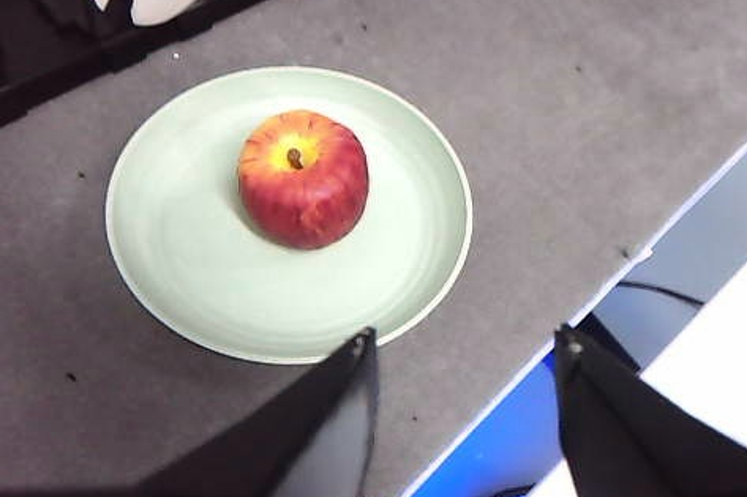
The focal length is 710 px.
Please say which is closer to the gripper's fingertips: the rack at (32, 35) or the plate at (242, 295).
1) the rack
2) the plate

2

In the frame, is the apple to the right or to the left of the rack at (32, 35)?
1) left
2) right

2

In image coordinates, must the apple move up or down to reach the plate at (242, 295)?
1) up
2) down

2

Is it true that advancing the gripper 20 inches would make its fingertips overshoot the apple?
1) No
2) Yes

2

